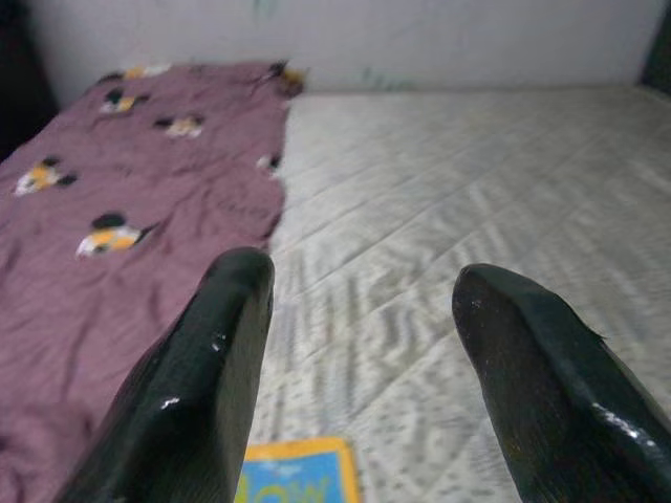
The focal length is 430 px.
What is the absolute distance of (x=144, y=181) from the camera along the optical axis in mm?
846

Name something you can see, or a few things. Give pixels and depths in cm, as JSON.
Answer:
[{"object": "book", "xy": [299, 478], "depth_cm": 39.5}]

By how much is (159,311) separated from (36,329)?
0.152 metres

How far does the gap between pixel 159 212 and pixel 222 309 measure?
2.476 ft

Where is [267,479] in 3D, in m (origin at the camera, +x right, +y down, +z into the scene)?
(-0.065, 0.210, 0.393)

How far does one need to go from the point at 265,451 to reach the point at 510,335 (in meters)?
0.395

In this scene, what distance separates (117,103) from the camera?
114.6 cm

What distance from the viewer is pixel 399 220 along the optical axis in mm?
753

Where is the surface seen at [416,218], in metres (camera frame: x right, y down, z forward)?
(0.140, -0.059, 0.759)

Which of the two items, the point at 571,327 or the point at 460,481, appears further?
the point at 460,481

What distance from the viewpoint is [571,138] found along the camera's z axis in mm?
1033

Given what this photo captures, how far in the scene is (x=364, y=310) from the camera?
1.897 feet

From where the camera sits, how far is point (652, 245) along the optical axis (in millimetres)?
689

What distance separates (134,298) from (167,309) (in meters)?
0.057

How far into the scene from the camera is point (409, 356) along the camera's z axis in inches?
20.24

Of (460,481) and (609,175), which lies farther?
(609,175)

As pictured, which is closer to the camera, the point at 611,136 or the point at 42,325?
the point at 42,325

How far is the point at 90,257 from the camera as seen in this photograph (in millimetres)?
664
